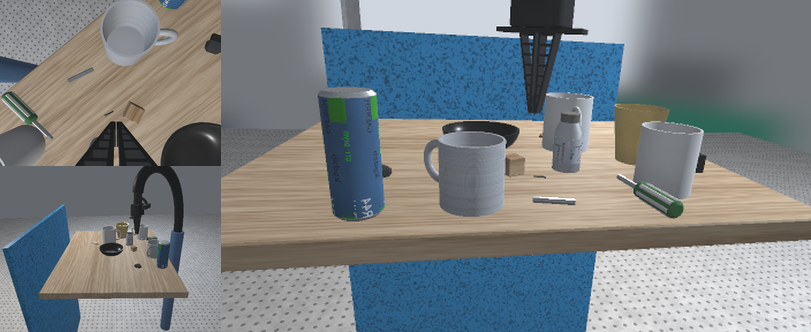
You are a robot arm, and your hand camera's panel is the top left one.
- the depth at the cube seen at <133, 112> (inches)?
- 8.7 in from the camera.
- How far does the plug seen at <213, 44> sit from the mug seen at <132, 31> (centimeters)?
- I get 14.5 cm.
